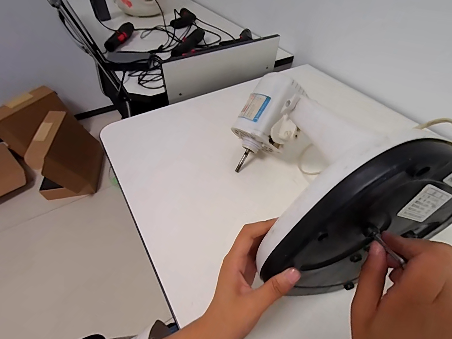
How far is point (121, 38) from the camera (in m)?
0.836
